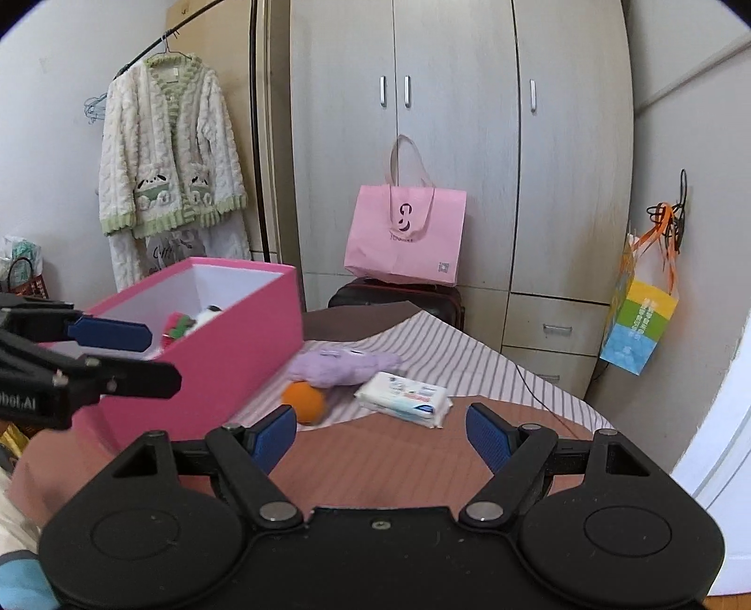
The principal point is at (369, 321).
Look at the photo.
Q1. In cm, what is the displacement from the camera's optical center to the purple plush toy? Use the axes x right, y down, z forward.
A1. (-4.7, 3.4, 33.1)

